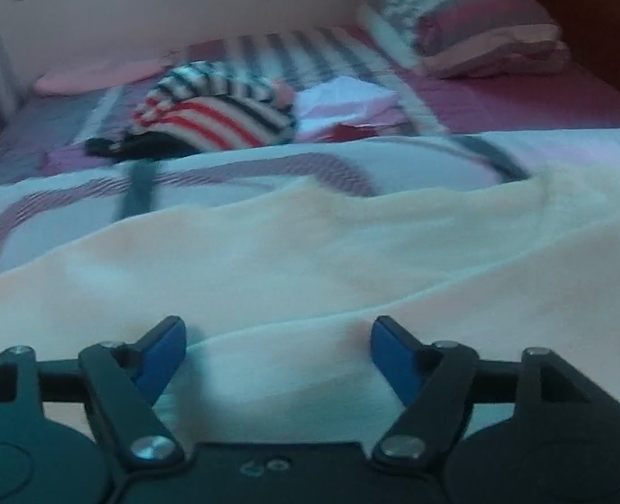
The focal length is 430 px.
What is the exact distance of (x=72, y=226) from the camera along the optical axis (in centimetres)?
22.8

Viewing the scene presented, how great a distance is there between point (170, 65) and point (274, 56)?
0.359 meters

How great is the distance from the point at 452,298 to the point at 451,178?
102 millimetres

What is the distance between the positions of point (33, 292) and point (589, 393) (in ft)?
0.745

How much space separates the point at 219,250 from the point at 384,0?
1.394 meters

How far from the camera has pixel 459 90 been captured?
3.276 feet

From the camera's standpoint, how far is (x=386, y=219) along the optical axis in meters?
0.214

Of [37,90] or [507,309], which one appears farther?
[37,90]

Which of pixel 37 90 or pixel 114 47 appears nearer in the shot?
pixel 37 90

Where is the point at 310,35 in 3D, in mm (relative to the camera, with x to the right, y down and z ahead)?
(13, -801, 1434)

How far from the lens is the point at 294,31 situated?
59.07 inches

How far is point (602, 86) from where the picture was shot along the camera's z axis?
1.002 m

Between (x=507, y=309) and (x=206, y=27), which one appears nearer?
(x=507, y=309)

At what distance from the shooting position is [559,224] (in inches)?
8.04

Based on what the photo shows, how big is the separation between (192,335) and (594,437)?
0.475ft

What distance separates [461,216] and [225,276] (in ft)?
0.408

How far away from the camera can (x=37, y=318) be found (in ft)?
0.549

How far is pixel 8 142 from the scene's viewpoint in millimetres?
969

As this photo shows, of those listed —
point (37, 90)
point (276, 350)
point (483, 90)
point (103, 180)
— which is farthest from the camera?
point (37, 90)

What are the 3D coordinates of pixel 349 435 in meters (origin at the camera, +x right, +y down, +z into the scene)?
(0.014, 0.062, 0.135)

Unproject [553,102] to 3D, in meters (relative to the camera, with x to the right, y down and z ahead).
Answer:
(0.654, -0.379, 0.938)

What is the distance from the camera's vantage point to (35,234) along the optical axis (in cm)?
22.5

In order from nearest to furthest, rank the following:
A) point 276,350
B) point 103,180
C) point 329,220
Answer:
point 276,350 → point 329,220 → point 103,180
